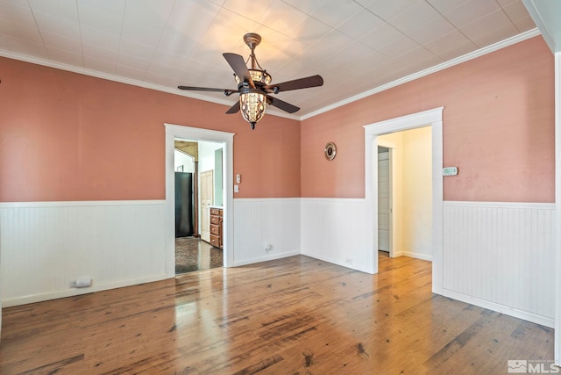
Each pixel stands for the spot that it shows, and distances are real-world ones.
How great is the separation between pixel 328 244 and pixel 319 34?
3501 mm

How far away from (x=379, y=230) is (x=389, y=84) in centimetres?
307

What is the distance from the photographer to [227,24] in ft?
8.14

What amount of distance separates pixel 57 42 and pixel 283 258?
14.7ft

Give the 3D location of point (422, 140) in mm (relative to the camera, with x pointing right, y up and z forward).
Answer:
(2764, 902, 5113)

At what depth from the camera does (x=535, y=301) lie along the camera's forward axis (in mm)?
2602

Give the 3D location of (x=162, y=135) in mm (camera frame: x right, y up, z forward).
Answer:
(-1789, 785, 3998)

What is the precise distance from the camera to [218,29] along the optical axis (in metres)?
2.56

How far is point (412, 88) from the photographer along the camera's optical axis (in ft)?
12.0

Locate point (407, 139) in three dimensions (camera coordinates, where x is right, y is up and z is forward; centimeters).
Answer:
(258, 98, 538)

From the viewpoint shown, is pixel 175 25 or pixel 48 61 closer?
pixel 175 25

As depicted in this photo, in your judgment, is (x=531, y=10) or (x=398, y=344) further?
(x=398, y=344)

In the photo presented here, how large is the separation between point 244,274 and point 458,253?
2.96m

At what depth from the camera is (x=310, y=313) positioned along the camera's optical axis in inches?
112

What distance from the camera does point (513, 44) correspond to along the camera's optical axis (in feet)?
9.07

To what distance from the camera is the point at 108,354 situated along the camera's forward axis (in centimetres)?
213

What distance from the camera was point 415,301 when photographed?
3109 mm

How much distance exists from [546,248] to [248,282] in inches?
133

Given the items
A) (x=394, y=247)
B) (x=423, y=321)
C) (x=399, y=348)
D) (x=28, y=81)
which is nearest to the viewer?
(x=399, y=348)

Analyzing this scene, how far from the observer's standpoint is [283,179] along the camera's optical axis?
535 centimetres

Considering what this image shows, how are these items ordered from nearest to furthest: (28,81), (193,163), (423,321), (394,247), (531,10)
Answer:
1. (531,10)
2. (423,321)
3. (28,81)
4. (394,247)
5. (193,163)

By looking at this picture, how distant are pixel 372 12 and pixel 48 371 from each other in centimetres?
387

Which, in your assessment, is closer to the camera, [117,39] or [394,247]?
[117,39]
